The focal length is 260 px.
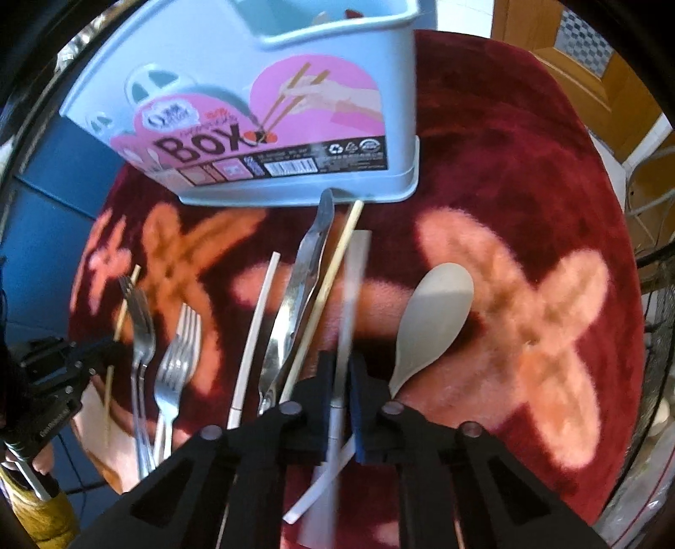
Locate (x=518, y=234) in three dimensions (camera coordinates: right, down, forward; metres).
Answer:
(0.104, -0.034, 0.120)

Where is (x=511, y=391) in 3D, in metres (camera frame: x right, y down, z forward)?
(0.085, 0.048, 0.100)

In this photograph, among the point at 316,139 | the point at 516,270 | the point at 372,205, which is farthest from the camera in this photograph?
the point at 372,205

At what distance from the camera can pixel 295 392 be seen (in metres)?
0.090

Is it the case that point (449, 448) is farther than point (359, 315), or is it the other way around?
point (359, 315)

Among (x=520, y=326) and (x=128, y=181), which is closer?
(x=520, y=326)

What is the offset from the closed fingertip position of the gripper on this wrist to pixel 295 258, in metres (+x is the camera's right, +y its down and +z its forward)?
(-0.024, -0.056, 0.011)

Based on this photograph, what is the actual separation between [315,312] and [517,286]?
0.108 metres

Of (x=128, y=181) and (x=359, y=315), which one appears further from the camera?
(x=128, y=181)

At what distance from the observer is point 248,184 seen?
13.7 centimetres

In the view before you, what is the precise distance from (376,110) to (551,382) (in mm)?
151

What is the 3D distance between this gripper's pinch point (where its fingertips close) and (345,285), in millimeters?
41

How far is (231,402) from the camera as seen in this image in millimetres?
127

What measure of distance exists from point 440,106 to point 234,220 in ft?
0.576

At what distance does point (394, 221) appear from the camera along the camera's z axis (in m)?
0.137

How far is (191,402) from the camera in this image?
13.2 cm

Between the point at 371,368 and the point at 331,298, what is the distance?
0.040 m

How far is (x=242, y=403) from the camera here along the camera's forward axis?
4.83 inches

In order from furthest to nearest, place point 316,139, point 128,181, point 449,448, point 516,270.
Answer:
point 128,181
point 516,270
point 316,139
point 449,448

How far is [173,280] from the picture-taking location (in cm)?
15.8

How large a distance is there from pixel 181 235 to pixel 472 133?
8.89 inches

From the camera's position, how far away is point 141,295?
0.149 meters

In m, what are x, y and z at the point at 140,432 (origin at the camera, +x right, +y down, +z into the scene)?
(-0.157, 0.110, 0.138)

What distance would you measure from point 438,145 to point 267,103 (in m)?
0.117

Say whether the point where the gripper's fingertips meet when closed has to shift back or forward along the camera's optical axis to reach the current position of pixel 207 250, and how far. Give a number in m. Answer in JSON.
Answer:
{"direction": "forward", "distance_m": 0.028}

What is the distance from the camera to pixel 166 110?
7.0 cm

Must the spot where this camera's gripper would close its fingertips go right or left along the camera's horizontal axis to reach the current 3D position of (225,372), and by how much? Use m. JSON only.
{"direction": "left", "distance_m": 0.064}
